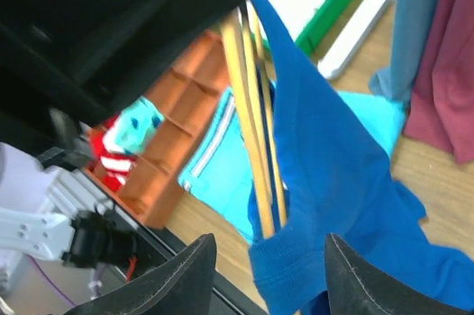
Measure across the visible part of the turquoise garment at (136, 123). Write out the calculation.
Physical span ≈ 10.1 cm
Opposite edges: (122, 147), (151, 101)
Apparent span = √((151 − 122)² + (147 − 101)²) = 54 px
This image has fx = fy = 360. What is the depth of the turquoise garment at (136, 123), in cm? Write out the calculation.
Depth = focal length × physical span ÷ apparent span = 360 × 10.1 ÷ 54 = 67.3 cm
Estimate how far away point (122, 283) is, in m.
0.637
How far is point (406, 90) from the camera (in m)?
0.466
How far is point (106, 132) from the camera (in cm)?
66.3
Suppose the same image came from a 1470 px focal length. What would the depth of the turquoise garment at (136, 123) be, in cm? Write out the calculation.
Depth = focal length × physical span ÷ apparent span = 1470 × 10.1 ÷ 54 = 274.9 cm
